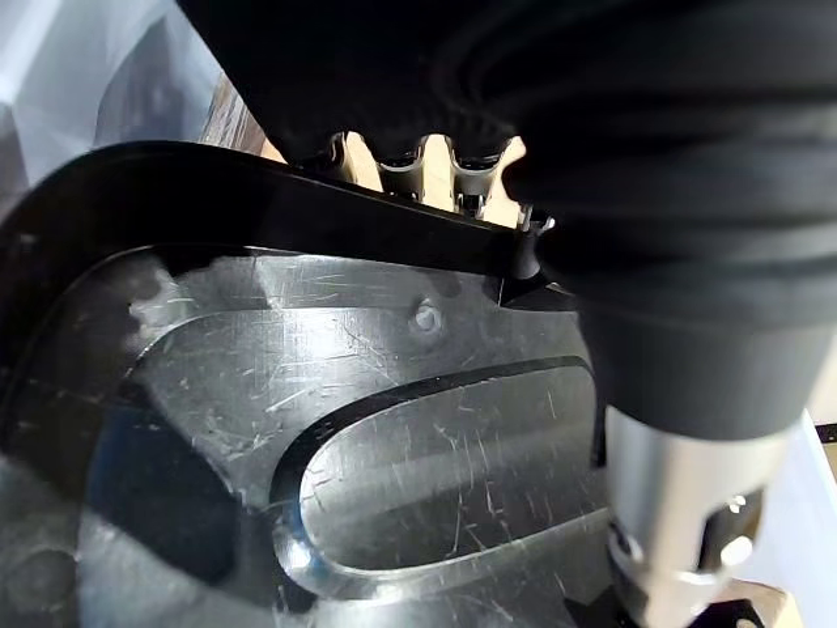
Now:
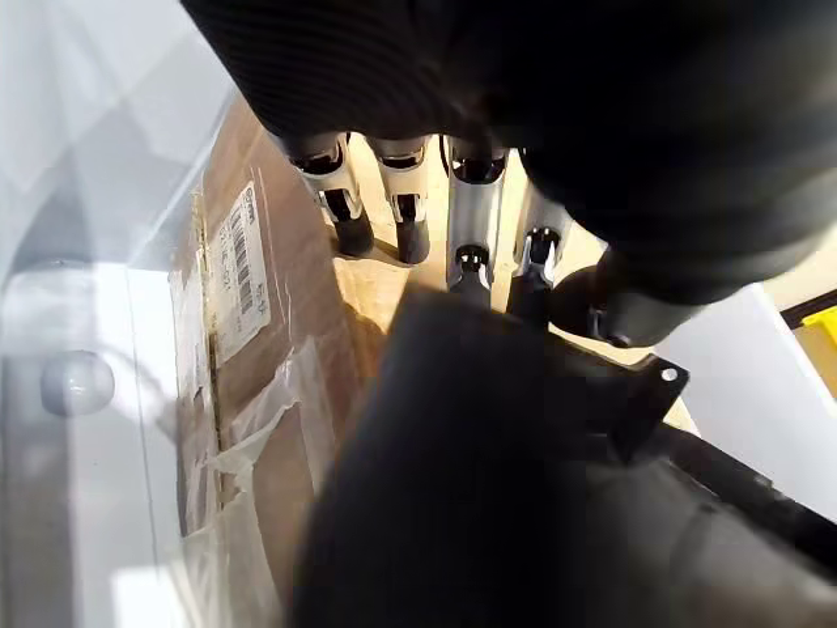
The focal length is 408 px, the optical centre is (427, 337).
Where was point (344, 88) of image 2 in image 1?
on the gripper
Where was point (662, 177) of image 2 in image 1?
on the gripper
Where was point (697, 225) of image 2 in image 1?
on the gripper
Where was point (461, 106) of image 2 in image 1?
on the gripper
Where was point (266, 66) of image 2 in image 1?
on the gripper
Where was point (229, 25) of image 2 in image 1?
on the gripper
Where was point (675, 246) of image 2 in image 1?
on the gripper
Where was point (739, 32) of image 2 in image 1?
on the gripper
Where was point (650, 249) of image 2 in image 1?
on the gripper
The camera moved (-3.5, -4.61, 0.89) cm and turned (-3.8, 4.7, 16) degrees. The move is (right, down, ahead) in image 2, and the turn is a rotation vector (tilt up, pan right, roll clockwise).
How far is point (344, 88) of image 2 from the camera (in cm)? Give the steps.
In image 1: it moves with the camera, so can't triangulate
Depth by eye ~ 7.3 cm
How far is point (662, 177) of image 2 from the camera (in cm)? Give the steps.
In image 1: it moves with the camera, so can't triangulate
Depth by eye ~ 5.2 cm
